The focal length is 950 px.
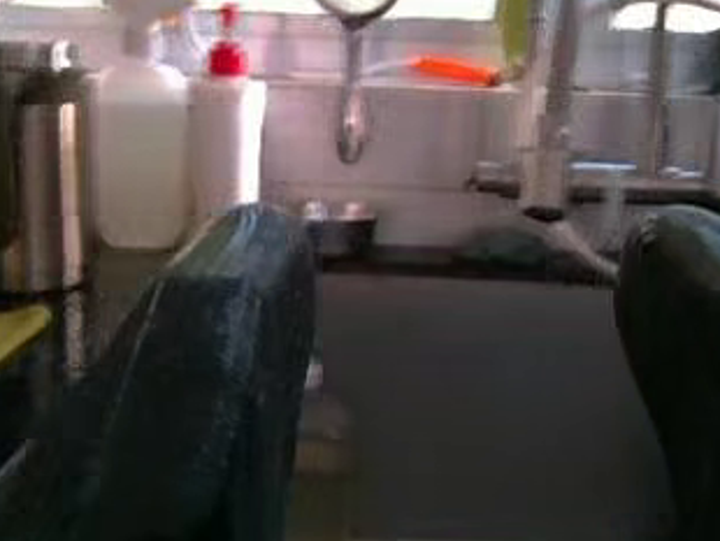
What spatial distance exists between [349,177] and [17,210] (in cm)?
26.0

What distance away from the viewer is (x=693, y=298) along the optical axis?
8.4cm

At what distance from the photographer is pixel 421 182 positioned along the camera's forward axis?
75.3 centimetres

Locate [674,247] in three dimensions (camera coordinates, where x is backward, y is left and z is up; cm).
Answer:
(-9.2, -3.1, 0.2)

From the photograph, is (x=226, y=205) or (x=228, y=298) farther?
(x=226, y=205)

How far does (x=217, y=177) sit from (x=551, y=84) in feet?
0.935

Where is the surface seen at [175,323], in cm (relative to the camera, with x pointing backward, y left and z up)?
(-7.1, 1.3, -0.4)

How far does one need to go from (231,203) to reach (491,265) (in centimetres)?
19.8

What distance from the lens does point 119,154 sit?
2.301 ft

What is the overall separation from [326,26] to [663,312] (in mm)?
689

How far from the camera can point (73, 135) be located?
0.627 m

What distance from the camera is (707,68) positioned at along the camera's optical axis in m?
0.745

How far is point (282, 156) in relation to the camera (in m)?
0.756

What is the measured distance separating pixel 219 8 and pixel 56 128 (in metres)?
0.172

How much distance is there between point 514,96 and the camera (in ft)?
2.274

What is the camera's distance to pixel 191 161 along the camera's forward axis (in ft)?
2.264

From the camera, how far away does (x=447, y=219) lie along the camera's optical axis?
2.468 ft

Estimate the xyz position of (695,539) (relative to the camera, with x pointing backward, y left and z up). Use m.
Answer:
(-0.082, -0.029, -0.023)

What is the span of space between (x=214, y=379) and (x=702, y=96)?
28.27 inches
